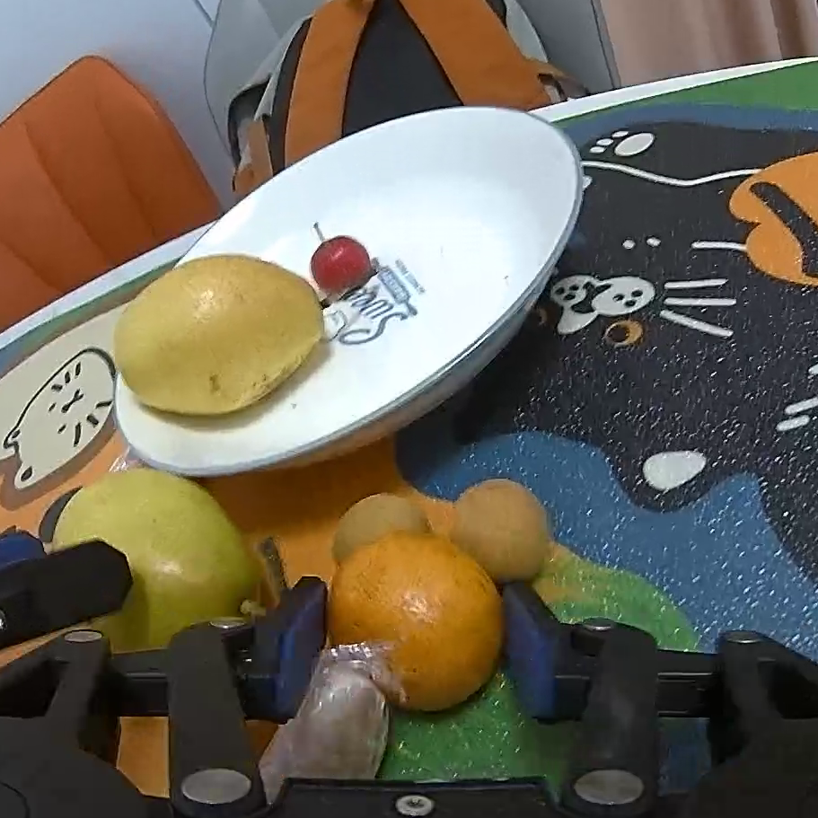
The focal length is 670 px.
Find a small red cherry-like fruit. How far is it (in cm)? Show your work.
Pixel: (342, 263)
Endpoints: (328, 297), (349, 237)
Apparent span = √((349 - 328)² + (297 - 237)²) = 64 px
Actual span ≈ 2.7 cm
Depth = focal length × actual span / apparent span = 670 × 2.7 / 64 = 28.3 cm
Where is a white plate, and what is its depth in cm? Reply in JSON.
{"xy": [462, 202], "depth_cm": 28.4}
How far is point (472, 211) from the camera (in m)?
0.278
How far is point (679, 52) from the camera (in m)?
1.177
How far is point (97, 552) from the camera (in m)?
0.148
